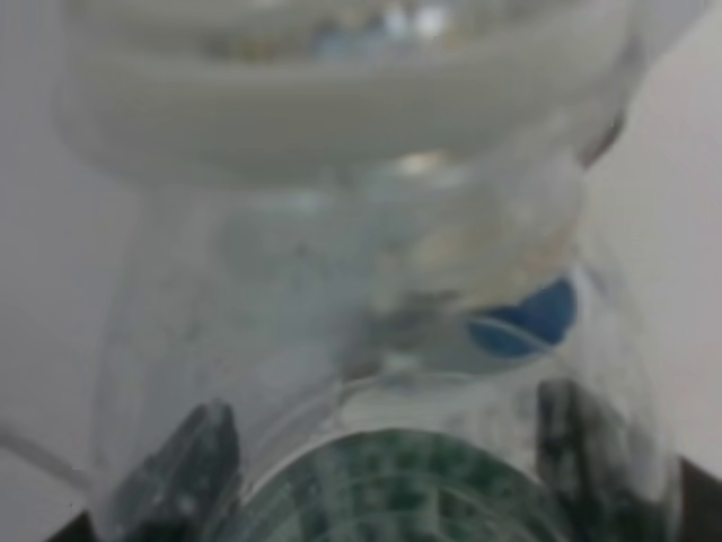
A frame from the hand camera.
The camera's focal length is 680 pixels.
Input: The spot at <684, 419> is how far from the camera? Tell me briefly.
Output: Along the camera's viewing axis, the spot at <684, 419> is 27.2 cm out.
